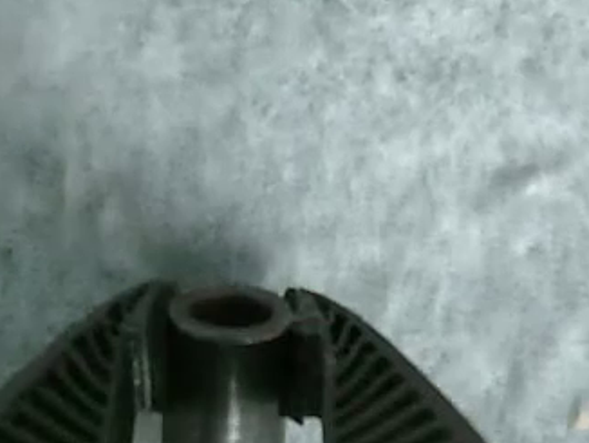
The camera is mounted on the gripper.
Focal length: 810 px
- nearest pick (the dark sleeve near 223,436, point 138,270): the dark sleeve near 223,436
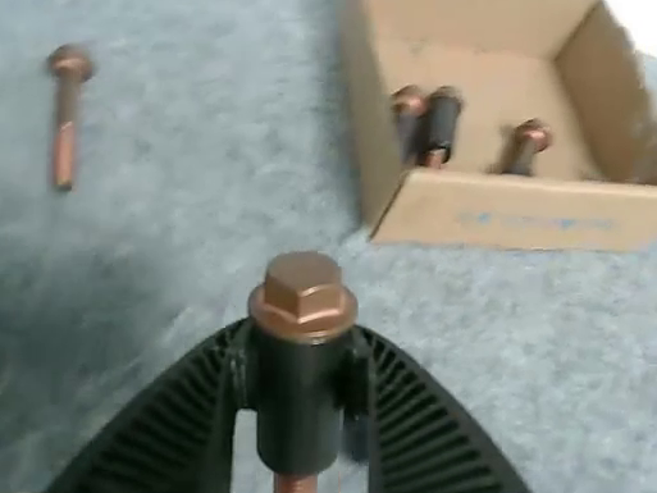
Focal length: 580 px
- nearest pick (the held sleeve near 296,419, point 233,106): the held sleeve near 296,419
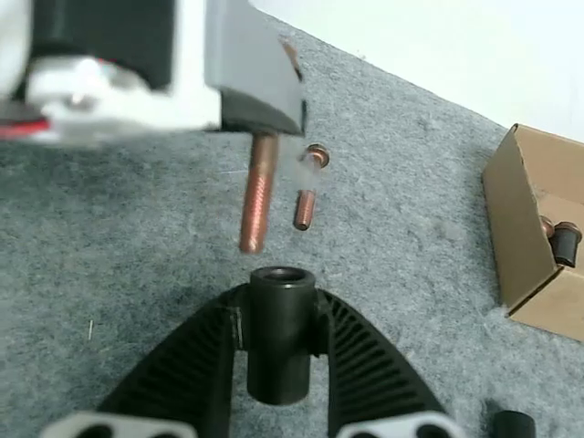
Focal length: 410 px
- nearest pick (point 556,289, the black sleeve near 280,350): the black sleeve near 280,350
